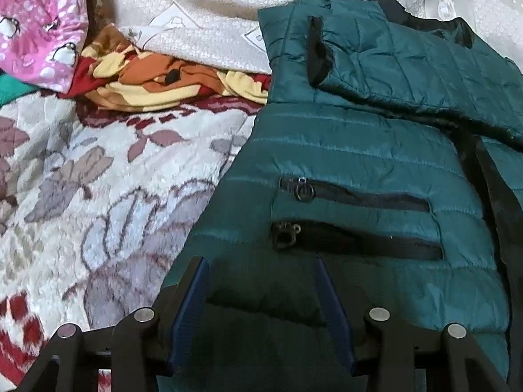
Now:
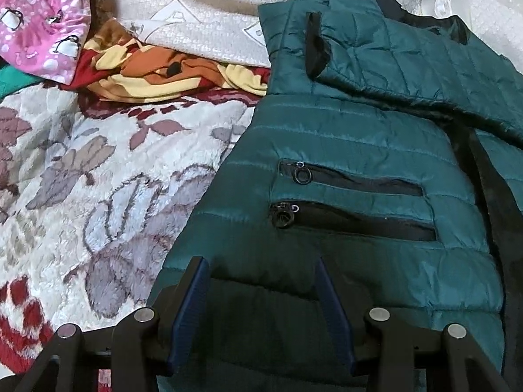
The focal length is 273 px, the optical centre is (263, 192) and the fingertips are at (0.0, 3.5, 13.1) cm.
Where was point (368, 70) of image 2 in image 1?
[372, 77]
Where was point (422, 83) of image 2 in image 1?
[427, 89]
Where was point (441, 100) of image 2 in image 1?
[447, 108]
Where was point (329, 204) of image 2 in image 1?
[332, 223]
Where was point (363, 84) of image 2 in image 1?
[367, 91]
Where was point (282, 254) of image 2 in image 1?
[283, 277]
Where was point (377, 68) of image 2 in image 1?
[381, 75]
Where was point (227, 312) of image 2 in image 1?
[228, 334]
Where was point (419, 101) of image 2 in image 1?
[425, 109]
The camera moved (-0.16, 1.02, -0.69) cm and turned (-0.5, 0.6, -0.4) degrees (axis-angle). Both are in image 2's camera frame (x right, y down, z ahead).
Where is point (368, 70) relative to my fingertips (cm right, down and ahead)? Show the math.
Match in image 1: (372, 77)
Lens distortion: too large to triangulate
Estimated depth ~ 26.1 cm
Right of the camera ~ 11.6 cm
Down from the camera ~ -13.4 cm
From the fingertips = (right, down, depth) - fingertips = (11.6, -13.4, 26.1) - (0.0, 3.5, 13.1) = (11.6, -16.9, 13.0) cm
Between the fingers? no
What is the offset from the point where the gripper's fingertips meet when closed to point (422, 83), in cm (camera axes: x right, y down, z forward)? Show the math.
Match in image 1: (427, 89)
Lens distortion: too large to triangulate
Estimated depth ~ 24.8 cm
Right of the camera ~ 17.8 cm
Down from the camera ~ -12.2 cm
From the fingertips = (right, down, depth) - fingertips = (17.8, -12.2, 24.8) - (0.0, 3.5, 13.1) = (17.8, -15.7, 11.7) cm
Between the fingers? no
